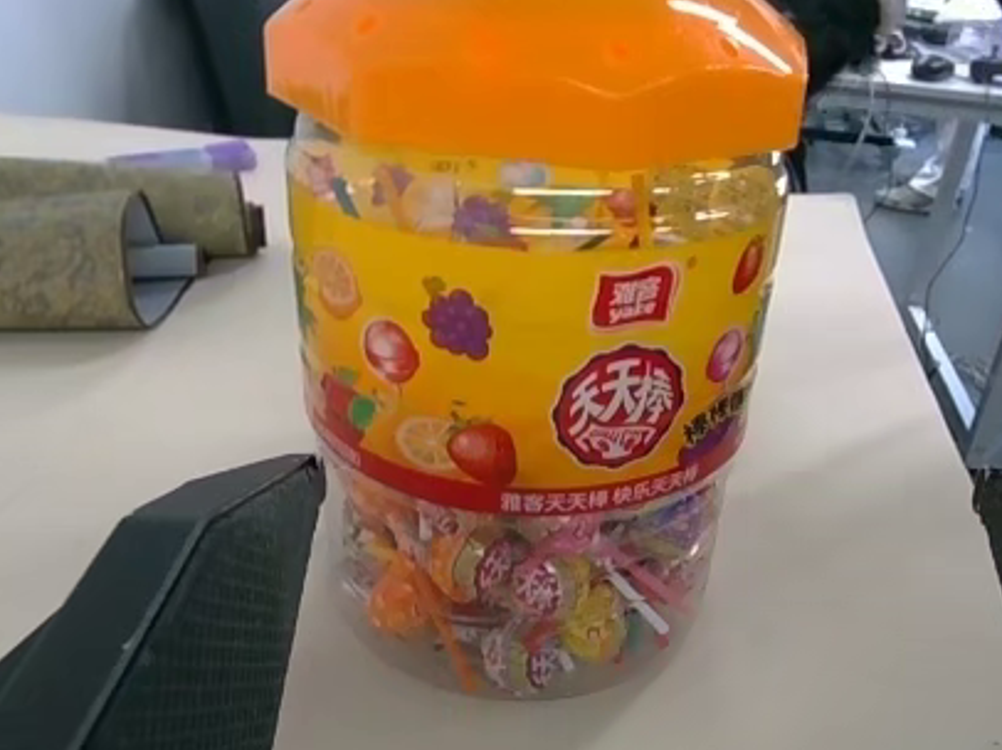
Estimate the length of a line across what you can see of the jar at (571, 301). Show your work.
Actual size ≈ 11.7 cm
Endpoints: (301, 332), (772, 278)
Size in pixels = sqrt((772 - 301)^2 + (332 - 278)^2) = 474 px
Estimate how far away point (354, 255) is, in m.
0.214
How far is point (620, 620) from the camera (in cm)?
27.0
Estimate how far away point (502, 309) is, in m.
0.206
